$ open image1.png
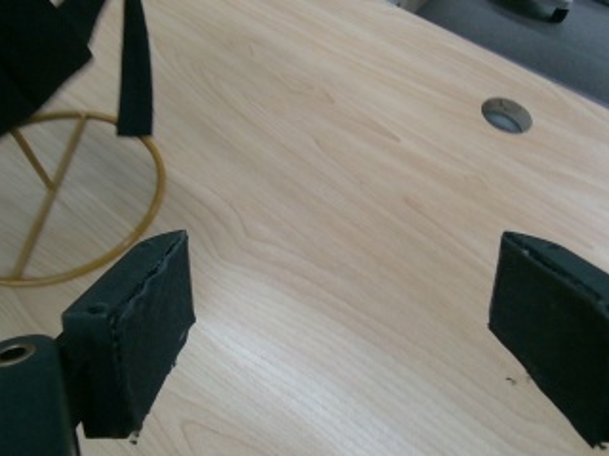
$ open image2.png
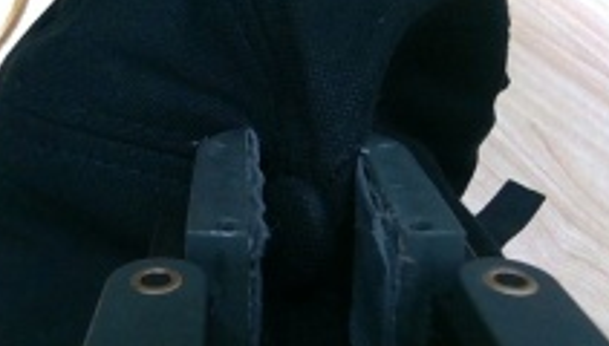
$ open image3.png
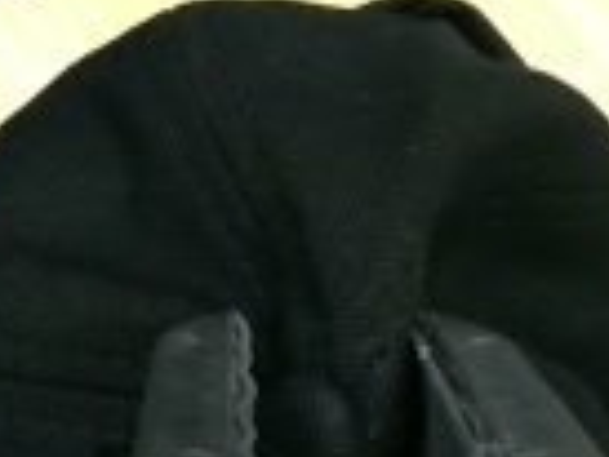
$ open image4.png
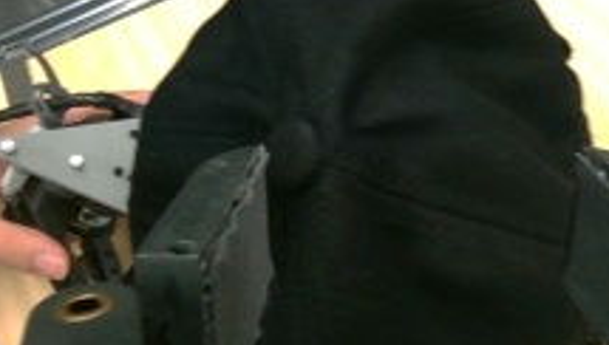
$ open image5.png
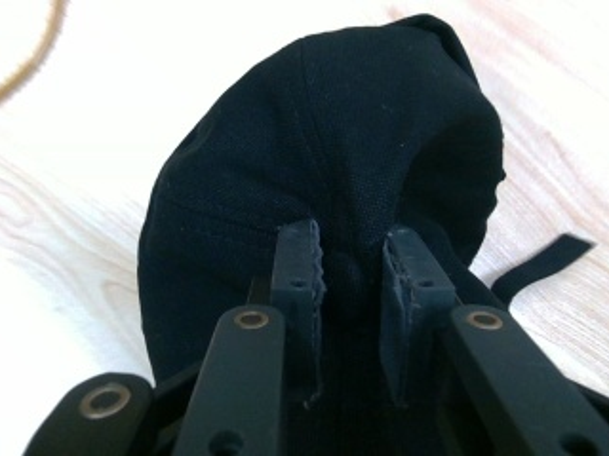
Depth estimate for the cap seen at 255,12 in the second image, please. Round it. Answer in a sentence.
I'd say 11 cm.
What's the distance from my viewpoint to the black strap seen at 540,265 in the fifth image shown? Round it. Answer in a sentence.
It's roughly 23 cm from the lens.
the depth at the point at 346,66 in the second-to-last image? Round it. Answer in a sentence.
The camera is 12 cm from the point at 346,66 in the second-to-last image.
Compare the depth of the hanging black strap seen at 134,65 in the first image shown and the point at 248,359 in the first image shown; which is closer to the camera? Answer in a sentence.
I'd say the hanging black strap seen at 134,65 in the first image shown.
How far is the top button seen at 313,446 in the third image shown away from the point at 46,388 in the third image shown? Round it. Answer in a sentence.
That's roughly 4 cm.
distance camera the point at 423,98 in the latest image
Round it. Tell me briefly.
12 cm.
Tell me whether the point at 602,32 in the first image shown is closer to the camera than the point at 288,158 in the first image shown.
No
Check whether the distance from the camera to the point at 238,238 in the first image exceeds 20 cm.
Yes
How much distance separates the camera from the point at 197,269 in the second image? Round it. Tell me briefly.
Looks like 7 cm.
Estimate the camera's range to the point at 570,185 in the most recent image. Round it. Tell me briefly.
Somewhere near 24 cm.
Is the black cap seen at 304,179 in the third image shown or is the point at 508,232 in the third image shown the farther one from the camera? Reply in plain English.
The point at 508,232 in the third image shown, by depth.
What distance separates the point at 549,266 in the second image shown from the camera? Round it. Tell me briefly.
34 cm, roughly.
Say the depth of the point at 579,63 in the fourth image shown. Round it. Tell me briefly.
Close to 46 cm.
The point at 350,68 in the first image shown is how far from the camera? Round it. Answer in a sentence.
That's 41 cm.
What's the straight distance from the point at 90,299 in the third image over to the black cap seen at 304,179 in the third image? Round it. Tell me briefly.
Just about 3 cm.
